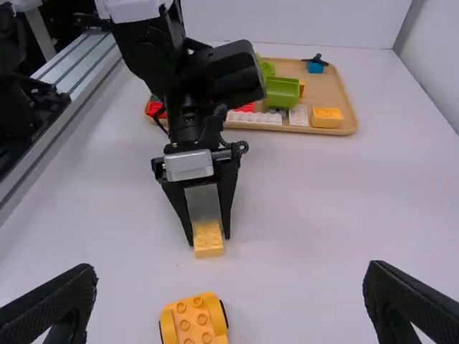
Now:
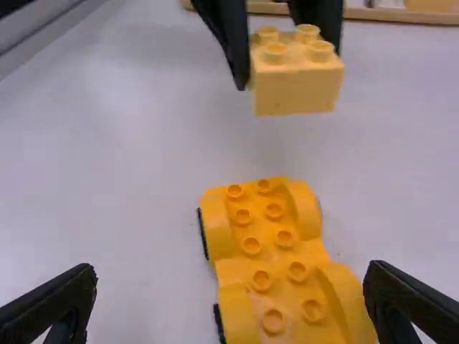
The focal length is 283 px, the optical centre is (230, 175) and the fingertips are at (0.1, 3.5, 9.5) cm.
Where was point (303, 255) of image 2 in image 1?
out of view
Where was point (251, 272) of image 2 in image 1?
out of view
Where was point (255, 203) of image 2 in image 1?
[192, 315]
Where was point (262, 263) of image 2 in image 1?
out of view
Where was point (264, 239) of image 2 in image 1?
[195, 338]
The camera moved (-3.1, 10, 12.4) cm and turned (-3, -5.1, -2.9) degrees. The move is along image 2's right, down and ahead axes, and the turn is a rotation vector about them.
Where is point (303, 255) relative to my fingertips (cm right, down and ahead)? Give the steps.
Match in image 1: out of view, so can't triangulate
Depth ≈ 12.8 cm
Right of the camera = (x - centre x) · depth / focal length = (303 - 230) · 12.8 / 283 = 3.3 cm
Down from the camera = (y - centre y) · depth / focal length = (255 - 175) · 12.8 / 283 = 3.6 cm
From the fingertips = (right, down, depth) - fingertips = (3.3, 3.6, 12.8) - (0.1, 3.5, 9.5) = (3.2, 0.1, 3.3) cm
Between the fingers? no
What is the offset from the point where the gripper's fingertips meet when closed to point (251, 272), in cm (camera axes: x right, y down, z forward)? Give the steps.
Match in image 1: out of view, so can't triangulate
Depth ≈ 12.3 cm
Right of the camera = (x - centre x) · depth / focal length = (251 - 230) · 12.3 / 283 = 0.9 cm
Down from the camera = (y - centre y) · depth / focal length = (272 - 175) · 12.3 / 283 = 4.2 cm
From the fingertips = (right, down, depth) - fingertips = (0.9, 4.2, 12.3) - (0.1, 3.5, 9.5) = (0.8, 0.7, 2.8) cm
Between the fingers? no
